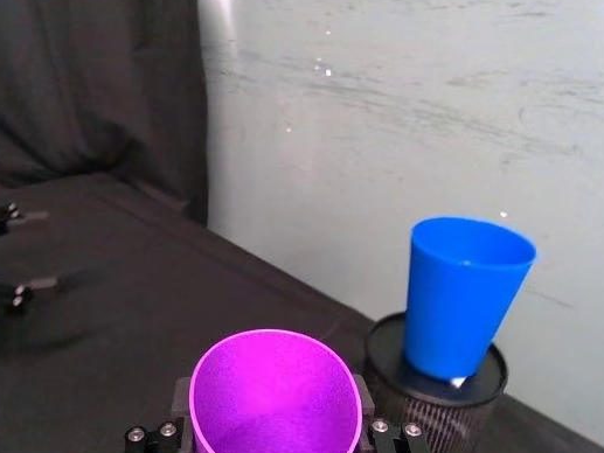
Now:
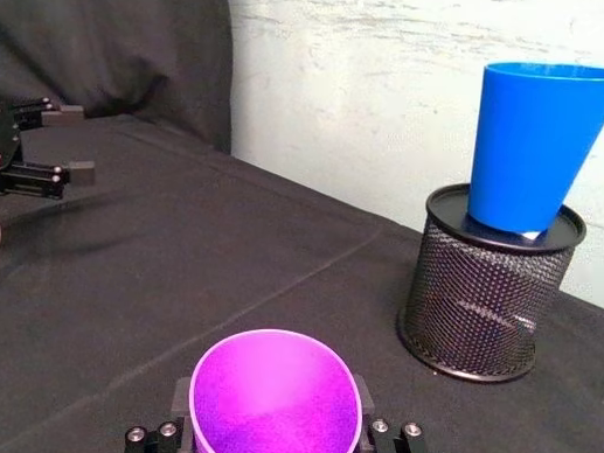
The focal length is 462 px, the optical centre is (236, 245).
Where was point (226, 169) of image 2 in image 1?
[196, 244]
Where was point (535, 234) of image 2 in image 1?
[462, 380]
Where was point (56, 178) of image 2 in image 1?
[19, 299]
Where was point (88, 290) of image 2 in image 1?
[51, 397]
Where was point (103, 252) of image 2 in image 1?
[69, 350]
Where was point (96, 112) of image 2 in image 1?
[71, 171]
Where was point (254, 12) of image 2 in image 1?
[228, 68]
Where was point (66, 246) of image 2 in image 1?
[33, 342]
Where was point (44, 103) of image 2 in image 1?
[10, 211]
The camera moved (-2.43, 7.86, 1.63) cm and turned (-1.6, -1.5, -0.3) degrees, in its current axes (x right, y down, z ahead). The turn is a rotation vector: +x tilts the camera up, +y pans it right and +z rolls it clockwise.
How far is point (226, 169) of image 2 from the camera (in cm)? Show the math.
Match in image 1: (196, 244)
Lens distortion: small
Without the rotation = (196, 244) rotated by (1.6, 1.5, 0.3) degrees = (208, 231)
Shift in y = 231 - 169 = 62 px
Pixels from centre = 231 - 245 = -14 px
Depth = (focal length * move down - pixels from centre * move ahead) / shift = (462 * 7.86 - (-14) * 1.63) / 62 = (3631.32 - (-22.82)) / 62 = 3654.14 / 62 = 58.9 cm
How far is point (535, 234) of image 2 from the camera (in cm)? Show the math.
Match in image 1: (462, 380)
Lens distortion: small
Without the rotation = (462, 380) rotated by (1.6, 1.5, 0.3) degrees = (475, 369)
Shift in y = 369 - 234 = 135 px
Pixels from centre = 369 - 245 = 124 px
Depth = (focal length * move down - pixels from centre * move ahead) / shift = (462 * 7.86 - 124 * 1.63) / 135 = (3631.32 - 202.12) / 135 = 3429.2 / 135 = 25.4 cm
